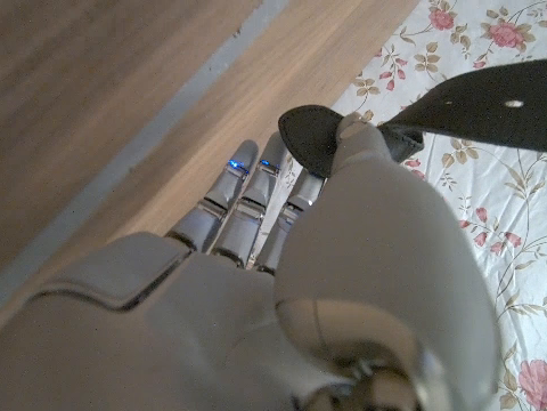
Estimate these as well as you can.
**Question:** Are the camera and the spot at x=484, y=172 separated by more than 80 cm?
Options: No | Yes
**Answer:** No

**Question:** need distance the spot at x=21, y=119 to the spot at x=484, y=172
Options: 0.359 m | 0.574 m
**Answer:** 0.574 m

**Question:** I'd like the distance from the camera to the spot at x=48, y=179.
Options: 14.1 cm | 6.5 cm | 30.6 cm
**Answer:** 14.1 cm

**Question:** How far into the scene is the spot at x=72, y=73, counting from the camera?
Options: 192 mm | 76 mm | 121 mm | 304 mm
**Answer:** 121 mm

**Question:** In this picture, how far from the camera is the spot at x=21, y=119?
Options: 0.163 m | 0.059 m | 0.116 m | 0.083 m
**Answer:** 0.116 m

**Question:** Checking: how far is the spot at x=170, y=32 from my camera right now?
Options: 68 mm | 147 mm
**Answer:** 147 mm

